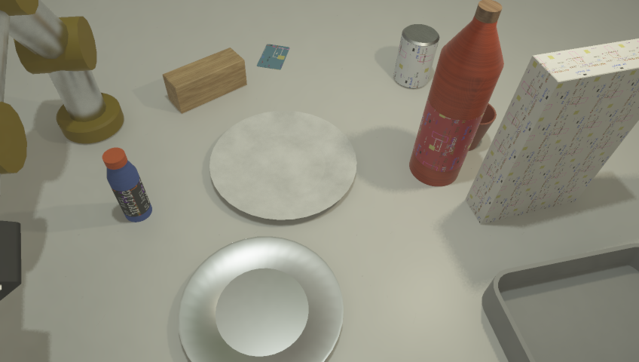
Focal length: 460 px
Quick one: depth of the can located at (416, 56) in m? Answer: roughly 0.896m
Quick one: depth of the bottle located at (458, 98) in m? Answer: roughly 0.645m
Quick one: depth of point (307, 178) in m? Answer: roughly 0.787m
